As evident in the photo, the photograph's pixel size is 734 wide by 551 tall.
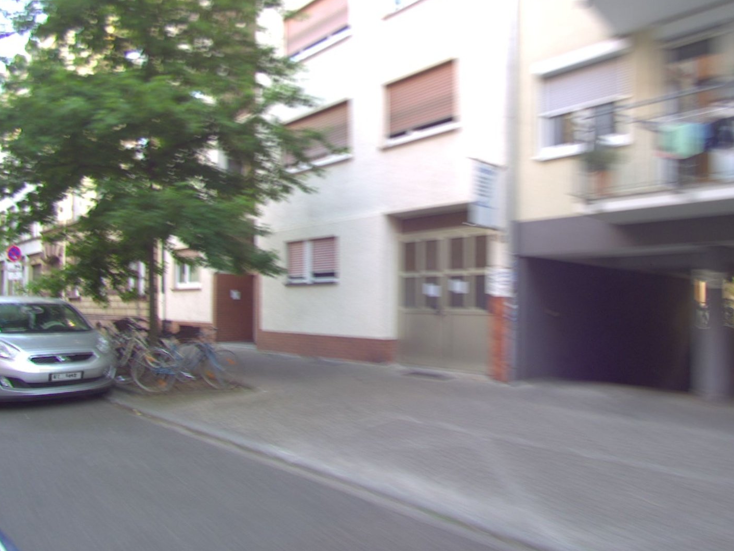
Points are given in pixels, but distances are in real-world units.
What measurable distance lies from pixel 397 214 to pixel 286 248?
3.73m

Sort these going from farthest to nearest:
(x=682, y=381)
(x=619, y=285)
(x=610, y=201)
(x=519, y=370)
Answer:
(x=682, y=381) > (x=619, y=285) > (x=519, y=370) > (x=610, y=201)

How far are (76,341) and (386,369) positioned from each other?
17.6 ft

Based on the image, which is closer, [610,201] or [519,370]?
[610,201]

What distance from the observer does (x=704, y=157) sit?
7.31m

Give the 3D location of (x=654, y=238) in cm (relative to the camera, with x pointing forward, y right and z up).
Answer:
(699, 405, 51)

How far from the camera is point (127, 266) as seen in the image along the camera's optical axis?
12.4 metres

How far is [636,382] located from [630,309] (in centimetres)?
182

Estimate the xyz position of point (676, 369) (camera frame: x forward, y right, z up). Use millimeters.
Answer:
(14741, 9241, -2714)

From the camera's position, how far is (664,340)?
1407 cm

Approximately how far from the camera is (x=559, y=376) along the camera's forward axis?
934 cm

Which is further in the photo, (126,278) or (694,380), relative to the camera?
(694,380)

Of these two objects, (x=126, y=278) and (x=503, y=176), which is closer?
(x=503, y=176)

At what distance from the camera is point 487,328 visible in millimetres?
9363

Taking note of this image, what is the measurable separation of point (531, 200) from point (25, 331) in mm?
8041

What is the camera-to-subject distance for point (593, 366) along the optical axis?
10.4 m

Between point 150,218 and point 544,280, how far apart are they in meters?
6.43

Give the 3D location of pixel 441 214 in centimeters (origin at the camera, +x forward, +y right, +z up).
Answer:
(1023, 148, 117)

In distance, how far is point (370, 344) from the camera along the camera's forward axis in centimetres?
1103

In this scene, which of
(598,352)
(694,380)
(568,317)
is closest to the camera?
(568,317)

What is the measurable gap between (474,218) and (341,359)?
14.4 feet

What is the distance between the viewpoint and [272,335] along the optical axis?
45.1ft

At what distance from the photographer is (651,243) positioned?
705 cm
